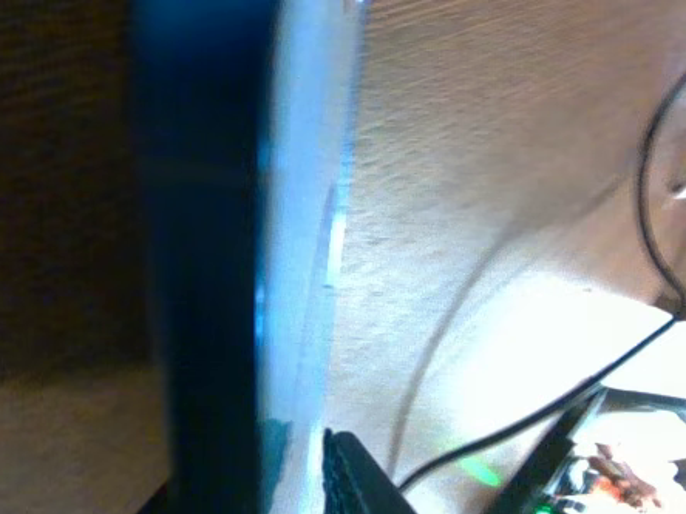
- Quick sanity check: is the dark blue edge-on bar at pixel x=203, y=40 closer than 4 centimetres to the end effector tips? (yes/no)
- no
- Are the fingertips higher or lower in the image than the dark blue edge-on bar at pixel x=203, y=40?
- lower
